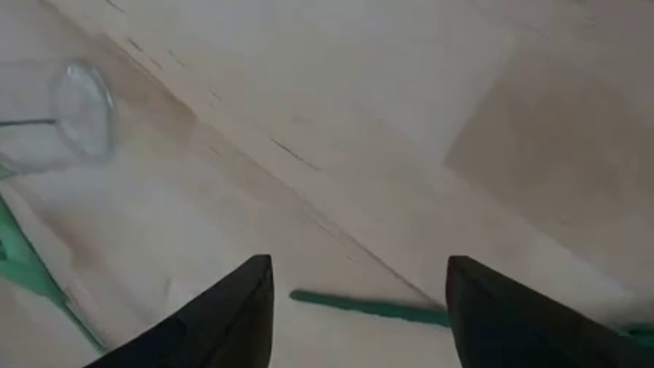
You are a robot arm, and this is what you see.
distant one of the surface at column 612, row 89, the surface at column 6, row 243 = The surface at column 6, row 243.
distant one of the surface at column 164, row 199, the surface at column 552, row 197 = The surface at column 164, row 199.
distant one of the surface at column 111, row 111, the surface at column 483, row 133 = The surface at column 111, row 111.
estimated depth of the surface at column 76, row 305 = 31.2 cm.
